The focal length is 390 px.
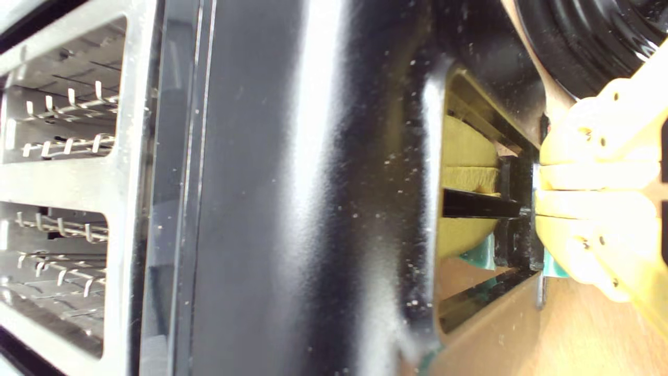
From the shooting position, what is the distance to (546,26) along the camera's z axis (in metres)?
0.274

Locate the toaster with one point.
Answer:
[292,209]

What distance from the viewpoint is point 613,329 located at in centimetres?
25.4

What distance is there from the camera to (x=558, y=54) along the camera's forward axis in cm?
27.0

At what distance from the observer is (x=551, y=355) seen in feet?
0.892

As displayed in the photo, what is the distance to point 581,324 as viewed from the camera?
0.868 feet

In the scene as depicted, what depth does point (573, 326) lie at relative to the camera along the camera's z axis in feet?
0.876

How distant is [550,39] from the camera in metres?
0.271

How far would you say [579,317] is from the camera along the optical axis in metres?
0.266
